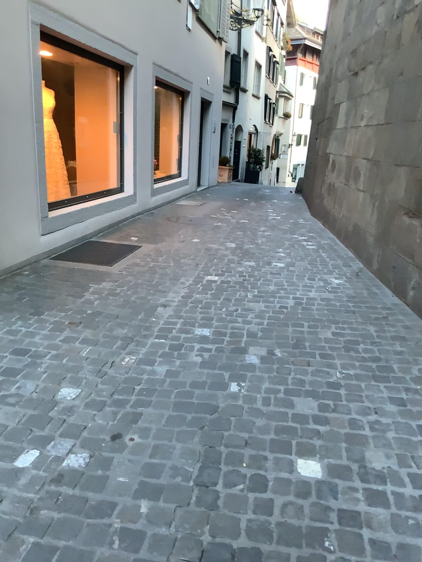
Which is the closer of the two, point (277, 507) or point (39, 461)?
point (277, 507)

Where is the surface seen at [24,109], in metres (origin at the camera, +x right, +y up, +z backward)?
(-1.54, 1.37, -3.87)

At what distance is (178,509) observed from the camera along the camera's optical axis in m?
1.59

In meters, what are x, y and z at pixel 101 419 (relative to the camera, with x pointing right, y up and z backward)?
(-0.49, -0.65, -2.09)

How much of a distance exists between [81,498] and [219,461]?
0.53m

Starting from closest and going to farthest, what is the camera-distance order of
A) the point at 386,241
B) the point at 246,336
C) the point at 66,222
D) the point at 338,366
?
1. the point at 338,366
2. the point at 246,336
3. the point at 386,241
4. the point at 66,222

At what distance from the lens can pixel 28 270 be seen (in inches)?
161

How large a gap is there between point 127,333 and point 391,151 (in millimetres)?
2960

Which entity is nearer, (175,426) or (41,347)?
(175,426)

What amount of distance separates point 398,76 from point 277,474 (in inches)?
151

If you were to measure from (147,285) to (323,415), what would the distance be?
6.90ft

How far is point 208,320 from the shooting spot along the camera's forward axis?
3.21 meters

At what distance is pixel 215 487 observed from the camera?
1691mm

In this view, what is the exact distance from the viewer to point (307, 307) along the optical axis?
3.47 metres

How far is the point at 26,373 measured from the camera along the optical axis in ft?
7.95

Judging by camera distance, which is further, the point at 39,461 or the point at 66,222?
the point at 66,222

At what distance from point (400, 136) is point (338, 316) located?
189 centimetres

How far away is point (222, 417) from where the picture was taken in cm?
212

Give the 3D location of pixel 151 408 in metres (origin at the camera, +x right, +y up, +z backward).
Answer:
(-0.27, -0.63, -2.19)

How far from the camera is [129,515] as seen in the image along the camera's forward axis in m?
1.57

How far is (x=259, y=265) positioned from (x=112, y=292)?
5.05 feet

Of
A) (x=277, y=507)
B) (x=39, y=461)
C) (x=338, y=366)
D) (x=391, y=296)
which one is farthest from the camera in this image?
(x=391, y=296)

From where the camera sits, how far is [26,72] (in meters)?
3.88
